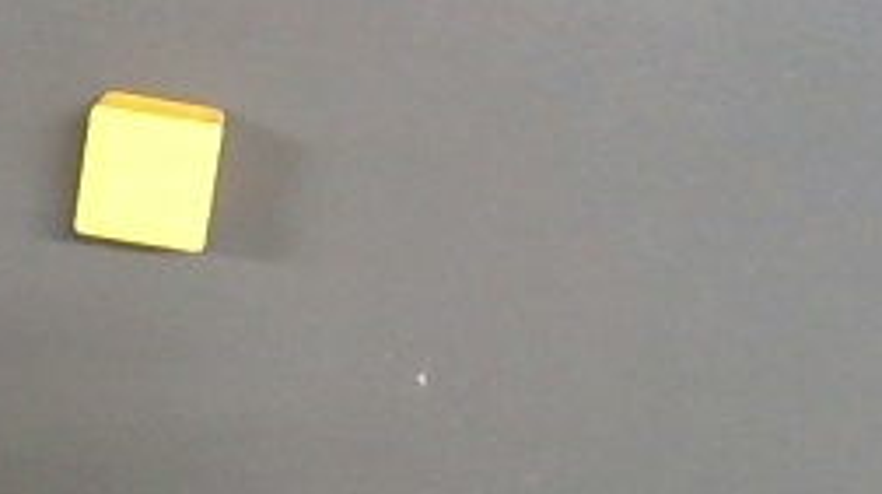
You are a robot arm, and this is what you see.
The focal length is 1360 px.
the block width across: 4.9 centimetres
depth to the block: 51.9 centimetres
